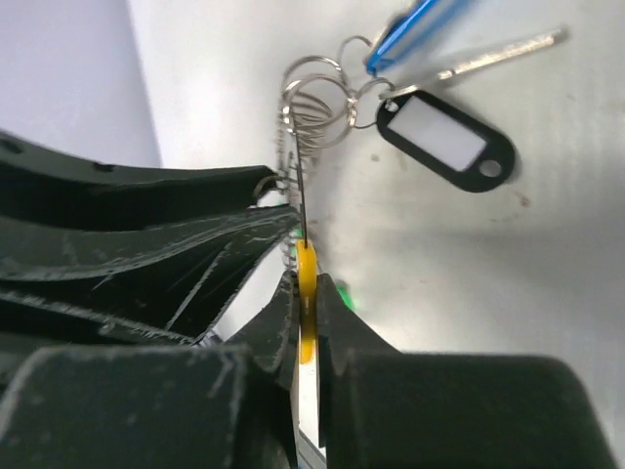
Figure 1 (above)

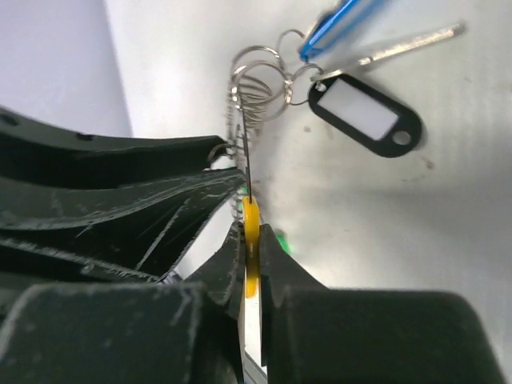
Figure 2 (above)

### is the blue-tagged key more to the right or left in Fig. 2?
right

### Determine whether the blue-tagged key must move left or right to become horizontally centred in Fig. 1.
left

